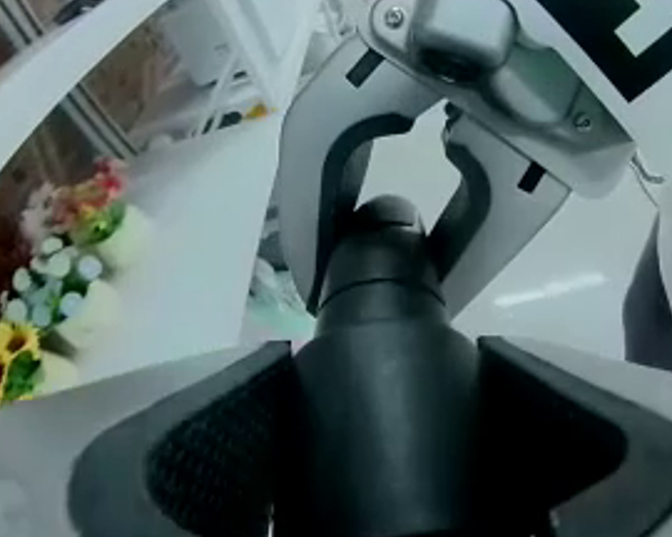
Estimate how far the surface at (287, 185) lies from the surface at (98, 287) in the physical scene.
(1) 1019 mm
(2) 655 mm
(3) 2463 mm
(4) 1584 mm
2
Along the viewing direction, how far away is the surface at (130, 336)?
(1) 304 mm
(2) 652 mm
2
Has the surface at (98, 287) got more than 470 mm of space between it and the camera?
(1) No
(2) Yes
2
What distance is the surface at (287, 185) from the camera at?
(1) 133 mm
(2) 289 mm
(3) 61 mm
(4) 28 mm
1
between the surface at (414, 431) and the surface at (516, 175) which is further from camera
(1) the surface at (516, 175)
(2) the surface at (414, 431)
1
Given 1000 mm, is the surface at (148, 297) nearer the camera than that?
(1) Yes
(2) No
1
